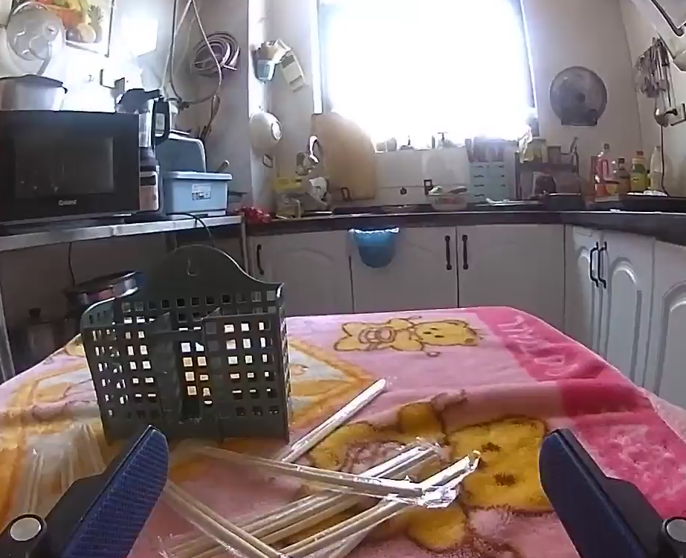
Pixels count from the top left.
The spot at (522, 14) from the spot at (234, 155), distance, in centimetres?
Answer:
Best guess: 166.3 cm.
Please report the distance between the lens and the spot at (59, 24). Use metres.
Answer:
I'd say 1.141 m.
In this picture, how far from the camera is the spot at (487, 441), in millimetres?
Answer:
333 mm, roughly.
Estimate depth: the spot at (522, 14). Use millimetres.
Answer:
The spot at (522, 14) sits about 1973 mm away.
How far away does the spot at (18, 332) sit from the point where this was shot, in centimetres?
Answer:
Close to 104.1 cm.
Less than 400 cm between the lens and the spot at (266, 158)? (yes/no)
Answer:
yes
